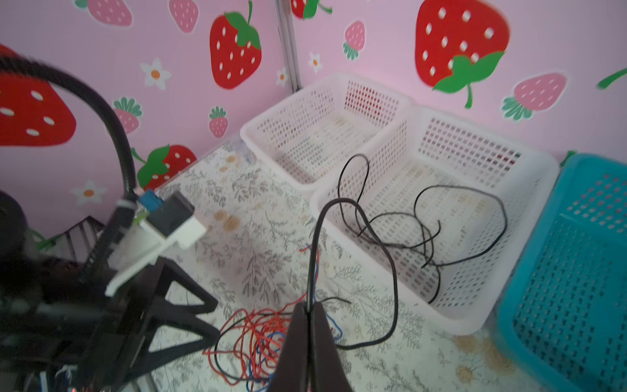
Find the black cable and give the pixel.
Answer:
(313, 258)

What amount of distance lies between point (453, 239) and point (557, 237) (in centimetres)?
17.0

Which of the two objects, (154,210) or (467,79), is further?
(467,79)

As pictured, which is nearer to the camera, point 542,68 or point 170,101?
point 542,68

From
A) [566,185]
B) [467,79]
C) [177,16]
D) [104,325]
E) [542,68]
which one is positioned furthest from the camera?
[177,16]

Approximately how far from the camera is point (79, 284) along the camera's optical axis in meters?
0.184

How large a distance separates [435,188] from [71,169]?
79.9 cm

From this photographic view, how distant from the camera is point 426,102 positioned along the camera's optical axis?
1.801 feet

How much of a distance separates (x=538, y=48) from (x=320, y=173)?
438 millimetres

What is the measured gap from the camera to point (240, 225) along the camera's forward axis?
0.482 metres

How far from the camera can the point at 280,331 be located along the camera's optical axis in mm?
341

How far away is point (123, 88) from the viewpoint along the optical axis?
0.490 m

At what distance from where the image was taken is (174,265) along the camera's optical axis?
0.844 ft

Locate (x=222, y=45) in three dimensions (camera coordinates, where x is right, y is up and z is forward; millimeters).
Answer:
(-238, 369, 598)

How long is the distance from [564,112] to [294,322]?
581 millimetres

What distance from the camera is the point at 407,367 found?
0.307 meters

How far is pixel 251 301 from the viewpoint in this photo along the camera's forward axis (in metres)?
0.385

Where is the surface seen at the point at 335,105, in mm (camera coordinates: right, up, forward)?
(78, 240, 659)
